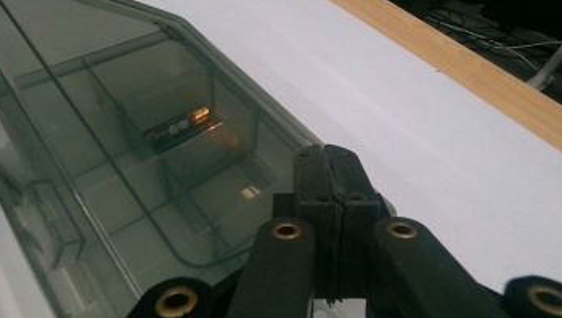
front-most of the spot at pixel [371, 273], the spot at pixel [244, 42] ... The spot at pixel [371, 273]
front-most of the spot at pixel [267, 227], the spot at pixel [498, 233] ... The spot at pixel [267, 227]
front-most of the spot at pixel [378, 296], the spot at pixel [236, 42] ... The spot at pixel [378, 296]
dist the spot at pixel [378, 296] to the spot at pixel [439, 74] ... 293 mm
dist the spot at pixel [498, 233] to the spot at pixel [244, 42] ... 251 mm
